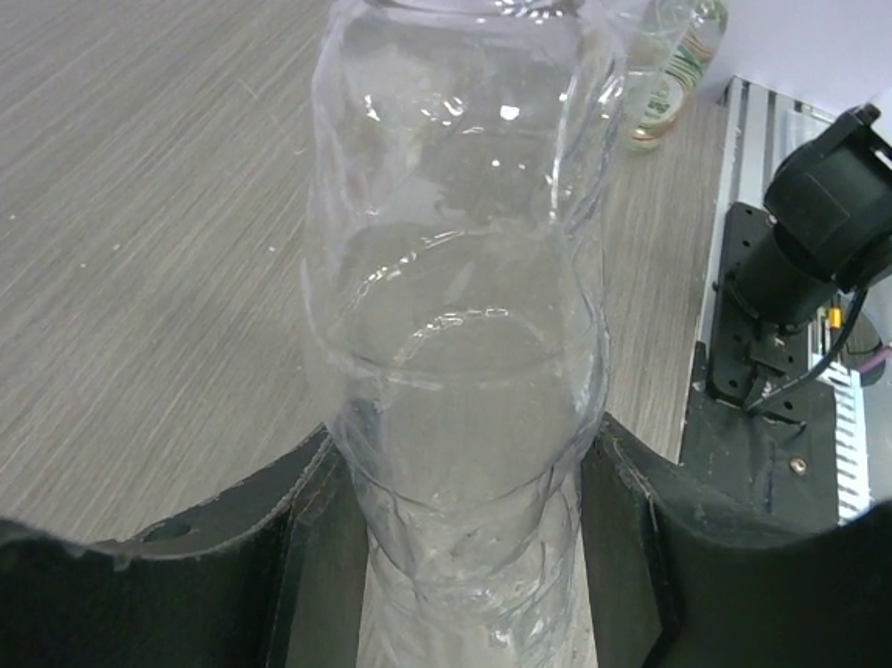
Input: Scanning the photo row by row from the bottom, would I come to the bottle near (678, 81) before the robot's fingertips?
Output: no
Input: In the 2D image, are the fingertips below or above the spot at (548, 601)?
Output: above
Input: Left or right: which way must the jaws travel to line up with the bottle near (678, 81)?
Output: right
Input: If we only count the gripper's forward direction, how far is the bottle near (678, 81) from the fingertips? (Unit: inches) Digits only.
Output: 14.7
